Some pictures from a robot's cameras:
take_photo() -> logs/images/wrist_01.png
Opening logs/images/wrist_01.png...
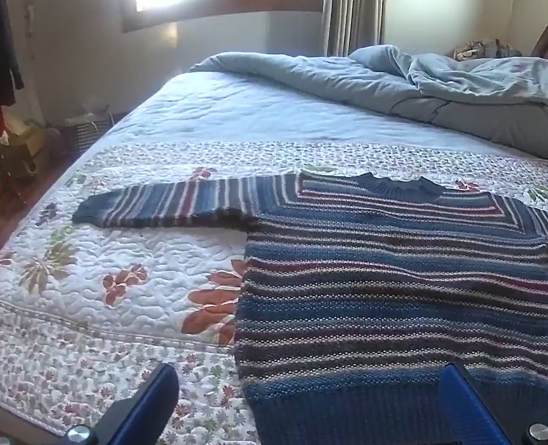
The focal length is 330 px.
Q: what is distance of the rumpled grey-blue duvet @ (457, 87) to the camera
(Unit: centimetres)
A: 90.7 cm.
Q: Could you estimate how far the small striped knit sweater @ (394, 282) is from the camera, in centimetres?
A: 40.3 cm.
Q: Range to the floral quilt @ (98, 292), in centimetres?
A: 42.3 cm.
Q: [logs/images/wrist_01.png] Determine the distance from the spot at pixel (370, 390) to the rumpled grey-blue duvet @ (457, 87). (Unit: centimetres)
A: 103.0 cm.
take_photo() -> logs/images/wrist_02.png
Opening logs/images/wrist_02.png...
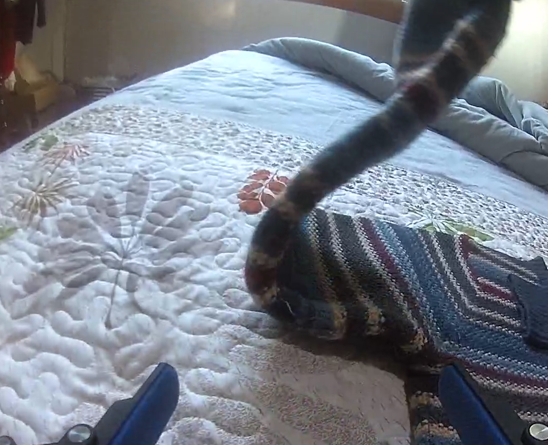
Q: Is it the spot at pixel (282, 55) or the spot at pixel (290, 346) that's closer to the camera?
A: The spot at pixel (290, 346).
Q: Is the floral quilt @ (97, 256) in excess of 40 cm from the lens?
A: No.
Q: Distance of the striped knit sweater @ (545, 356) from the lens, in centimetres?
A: 17.7 cm.
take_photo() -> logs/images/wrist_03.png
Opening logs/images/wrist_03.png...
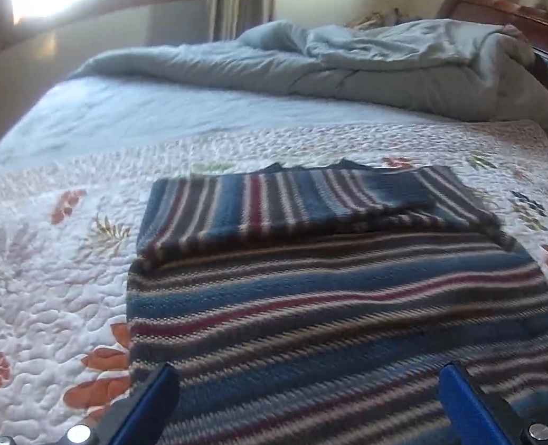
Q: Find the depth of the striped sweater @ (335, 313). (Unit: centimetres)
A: 28.3 cm.
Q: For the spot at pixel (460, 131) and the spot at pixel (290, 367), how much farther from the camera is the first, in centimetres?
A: 49.5 cm.
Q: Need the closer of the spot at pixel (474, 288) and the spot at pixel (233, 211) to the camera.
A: The spot at pixel (474, 288).
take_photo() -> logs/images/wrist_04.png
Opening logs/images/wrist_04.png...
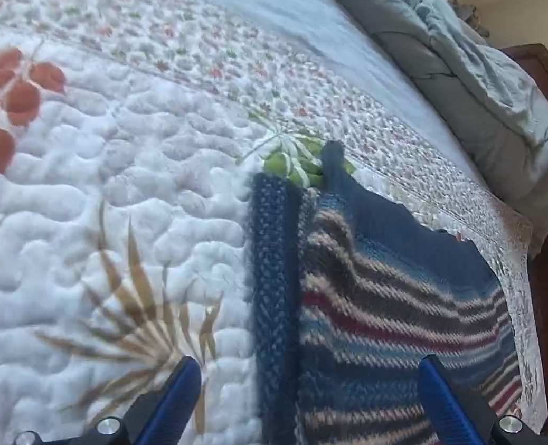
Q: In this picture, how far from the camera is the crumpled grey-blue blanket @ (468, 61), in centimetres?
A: 63.3 cm.
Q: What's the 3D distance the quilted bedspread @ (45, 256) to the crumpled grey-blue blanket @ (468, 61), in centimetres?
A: 88.4 cm.
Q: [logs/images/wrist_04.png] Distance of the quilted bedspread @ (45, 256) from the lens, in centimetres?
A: 11.1 cm.
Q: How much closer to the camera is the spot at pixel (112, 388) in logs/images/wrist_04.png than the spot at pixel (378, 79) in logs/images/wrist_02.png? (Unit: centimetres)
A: 82.0 cm.
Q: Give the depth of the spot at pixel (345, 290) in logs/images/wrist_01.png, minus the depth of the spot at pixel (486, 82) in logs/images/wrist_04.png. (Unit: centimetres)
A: -24.4 cm.
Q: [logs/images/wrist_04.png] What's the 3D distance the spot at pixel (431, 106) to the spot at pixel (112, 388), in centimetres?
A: 80.3 cm.
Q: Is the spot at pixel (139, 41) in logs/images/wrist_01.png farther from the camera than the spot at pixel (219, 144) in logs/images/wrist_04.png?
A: Yes.
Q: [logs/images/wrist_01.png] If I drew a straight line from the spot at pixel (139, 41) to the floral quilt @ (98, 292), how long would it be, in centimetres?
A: 218.6 cm.
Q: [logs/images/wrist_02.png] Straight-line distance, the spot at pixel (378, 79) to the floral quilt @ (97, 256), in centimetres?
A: 97.1 cm.
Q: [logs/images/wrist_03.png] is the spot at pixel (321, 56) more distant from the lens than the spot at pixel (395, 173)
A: Yes.
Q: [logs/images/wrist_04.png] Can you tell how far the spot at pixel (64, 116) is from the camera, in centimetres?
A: 13.8 cm.
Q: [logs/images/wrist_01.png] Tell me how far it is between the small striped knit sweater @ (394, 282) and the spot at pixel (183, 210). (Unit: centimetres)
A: 37.7 cm.
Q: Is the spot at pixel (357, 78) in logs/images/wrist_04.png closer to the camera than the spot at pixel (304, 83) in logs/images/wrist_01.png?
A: Yes.
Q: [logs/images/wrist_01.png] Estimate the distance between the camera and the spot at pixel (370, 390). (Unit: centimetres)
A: 30.1 cm.
